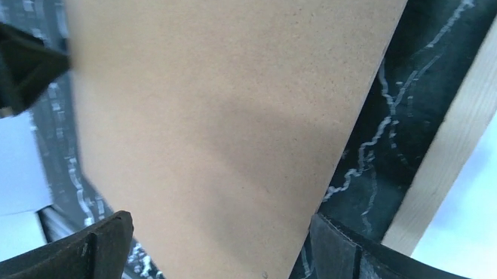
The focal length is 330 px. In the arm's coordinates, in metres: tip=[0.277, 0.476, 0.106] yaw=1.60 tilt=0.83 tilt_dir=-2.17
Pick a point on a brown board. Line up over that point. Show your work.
Brown board: pixel (222, 81)
Spot straight below the gripper: (304, 170)
Offset right in the image ≈ -0.063 m
Offset up in the image ≈ 0.049 m
Image right, in the arm's axes = (cos(yaw), sin(yaw)) = (cos(1.60), sin(1.60)) = (-0.029, 1.000)
Image up, in the arm's axes = (-sin(yaw), cos(yaw)) = (-1.000, -0.029)
Move = offset right × image right + offset up × image up = -0.063 × (-0.029, 1.000) + 0.049 × (-1.000, -0.029) = (-0.047, -0.064) m
Target = tip + move = (0.277, 0.476) + (-0.047, -0.064) = (0.230, 0.412) m
Distance to move = √((-0.047)² + (-0.064)²) = 0.079 m
Lined up before the move (within 0.02 m)? 0.079 ≥ 0.02, so no
